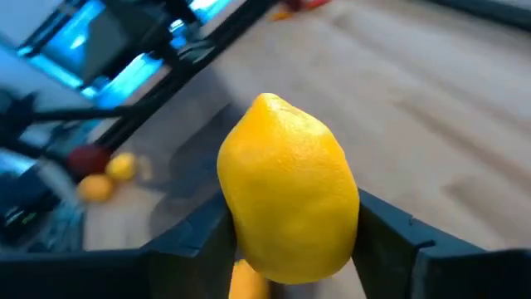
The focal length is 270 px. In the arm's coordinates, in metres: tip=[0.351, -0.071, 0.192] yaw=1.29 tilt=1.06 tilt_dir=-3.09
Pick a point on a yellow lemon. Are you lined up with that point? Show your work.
Yellow lemon: pixel (288, 190)
Spot straight below the gripper: (297, 196)
Gap right in the picture ≈ 0.009 m, after correcting for the viewing angle (in raw pixels, the point is left of the landing spot)
Gap up in the picture ≈ -0.011 m, after correcting for the viewing angle (in raw pixels, the point is above the landing spot)
Picture right, in the arm's axes = (cos(yaw), sin(yaw)) = (cos(1.29), sin(1.29)) = (0.277, 0.961)
Picture up, in the arm's axes = (-sin(yaw), cos(yaw)) = (-0.961, 0.277)
Move = gap right × picture right + gap up × picture up = 0.009 × (0.277, 0.961) + (-0.011) × (-0.961, 0.277) = (0.013, 0.006) m
Goal = tip + move = (0.351, -0.071) + (0.013, 0.006) = (0.364, -0.065) m
Distance to move = √(0.013² + 0.006²) = 0.014 m
Lined up (within 0.02 m)? 0.014 < 0.02, so yes
